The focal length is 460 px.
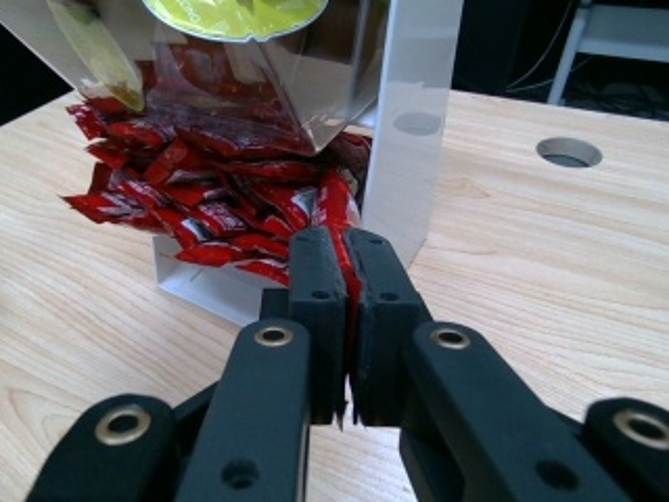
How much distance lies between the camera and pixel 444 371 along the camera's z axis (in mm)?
66

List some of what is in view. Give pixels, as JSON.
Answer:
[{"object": "thin red foil sachet", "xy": [341, 237]}]

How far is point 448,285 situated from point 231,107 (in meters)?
0.18

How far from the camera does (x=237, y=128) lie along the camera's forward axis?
0.16 metres

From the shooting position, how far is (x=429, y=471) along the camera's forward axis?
70 millimetres

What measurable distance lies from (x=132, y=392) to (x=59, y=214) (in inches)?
7.72

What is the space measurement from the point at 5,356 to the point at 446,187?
322mm

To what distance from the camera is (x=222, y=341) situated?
25.8 cm

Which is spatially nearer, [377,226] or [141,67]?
[141,67]

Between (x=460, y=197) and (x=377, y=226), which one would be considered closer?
(x=377, y=226)

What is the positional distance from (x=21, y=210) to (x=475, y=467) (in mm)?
416

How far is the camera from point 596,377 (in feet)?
0.78

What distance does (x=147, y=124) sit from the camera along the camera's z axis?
17.3 centimetres

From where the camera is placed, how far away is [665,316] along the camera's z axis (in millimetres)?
266

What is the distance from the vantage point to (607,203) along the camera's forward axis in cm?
34.2

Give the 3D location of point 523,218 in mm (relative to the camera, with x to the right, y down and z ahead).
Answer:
(133, -23, 333)

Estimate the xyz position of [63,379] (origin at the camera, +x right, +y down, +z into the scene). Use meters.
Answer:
(-0.150, 0.072, 0.240)

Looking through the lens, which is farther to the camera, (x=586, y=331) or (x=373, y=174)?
(x=586, y=331)
